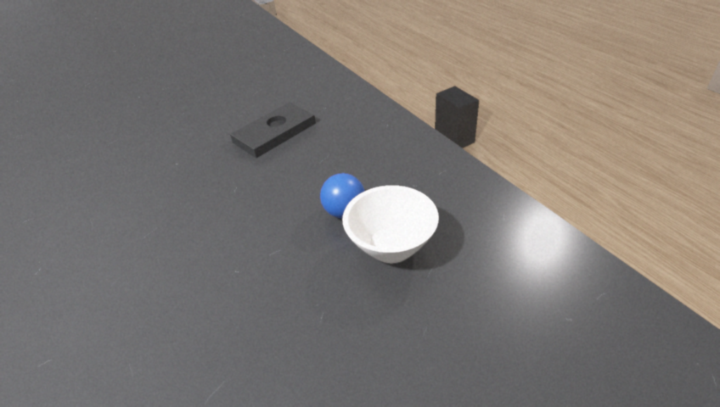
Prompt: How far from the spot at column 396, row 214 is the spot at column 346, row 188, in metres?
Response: About 0.051 m

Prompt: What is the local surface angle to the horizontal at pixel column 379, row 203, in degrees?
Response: About 63°

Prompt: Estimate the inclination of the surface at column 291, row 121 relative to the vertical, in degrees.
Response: About 89°

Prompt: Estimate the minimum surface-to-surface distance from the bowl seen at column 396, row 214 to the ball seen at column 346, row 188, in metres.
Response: About 0.008 m

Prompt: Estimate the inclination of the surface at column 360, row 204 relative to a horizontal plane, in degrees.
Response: About 67°

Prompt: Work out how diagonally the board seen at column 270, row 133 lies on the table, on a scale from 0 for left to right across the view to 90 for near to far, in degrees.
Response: About 45°

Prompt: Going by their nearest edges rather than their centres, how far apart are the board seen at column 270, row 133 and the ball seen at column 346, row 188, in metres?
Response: About 0.123 m

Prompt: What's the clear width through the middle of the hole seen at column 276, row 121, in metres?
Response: About 0.025 m

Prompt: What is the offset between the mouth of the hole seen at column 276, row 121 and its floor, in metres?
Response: About 0.007 m

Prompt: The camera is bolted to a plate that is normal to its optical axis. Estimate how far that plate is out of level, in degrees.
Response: About 48°

